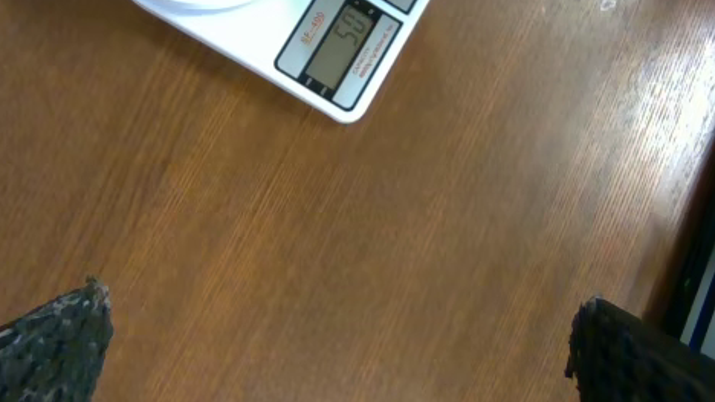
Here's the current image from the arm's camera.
Need to align with the scale seen at [306, 8]: what's my horizontal and vertical correction? A rough figure will do.
=> Left 3 centimetres and up 1 centimetre
What is the current distance between the fingertips and the display seen at [342, 43]? A rough figure will do.
=> 23 centimetres
Please tell me the depth of the scale seen at [306, 8] as seen from the camera. A rough figure will do.
=> 30 centimetres
